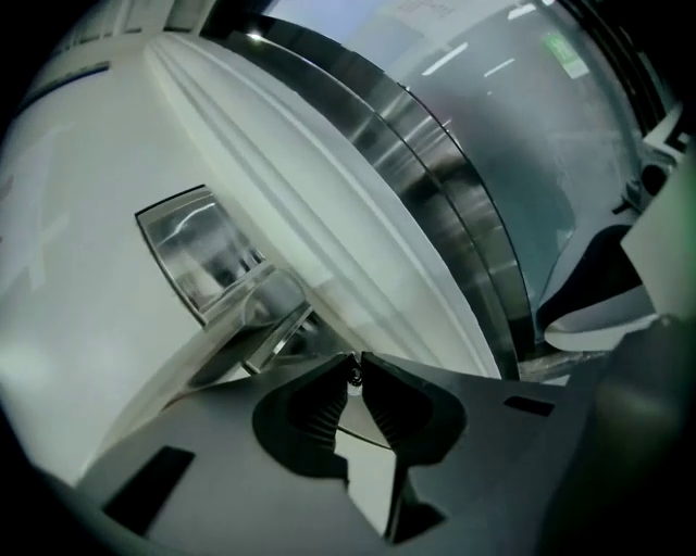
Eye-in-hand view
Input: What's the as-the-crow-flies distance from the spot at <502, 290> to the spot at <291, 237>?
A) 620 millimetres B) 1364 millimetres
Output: A)
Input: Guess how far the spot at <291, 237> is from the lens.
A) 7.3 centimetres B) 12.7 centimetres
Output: B)
